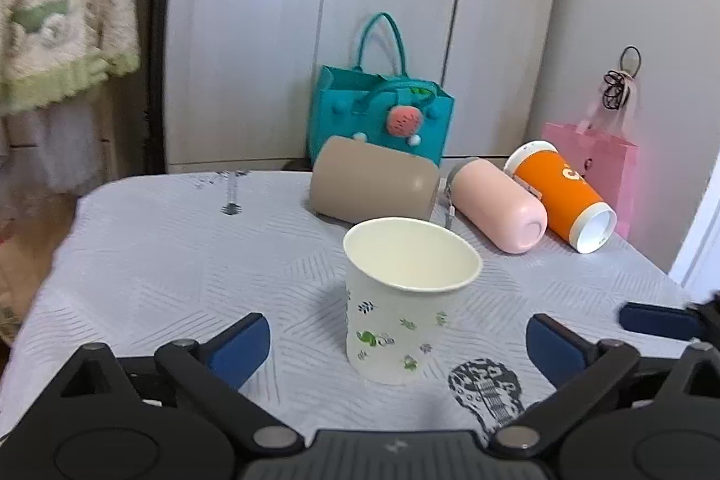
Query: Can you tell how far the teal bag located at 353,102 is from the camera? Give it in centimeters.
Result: 78.5 centimeters
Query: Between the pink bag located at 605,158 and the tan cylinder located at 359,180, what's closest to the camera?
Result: the tan cylinder
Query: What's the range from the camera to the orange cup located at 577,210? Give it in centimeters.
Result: 40.4 centimeters
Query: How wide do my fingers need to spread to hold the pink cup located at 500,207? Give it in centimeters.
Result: 5.7 centimeters
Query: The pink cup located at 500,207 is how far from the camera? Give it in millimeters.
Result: 376 millimeters
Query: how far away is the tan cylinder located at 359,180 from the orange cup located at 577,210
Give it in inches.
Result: 9.0 inches
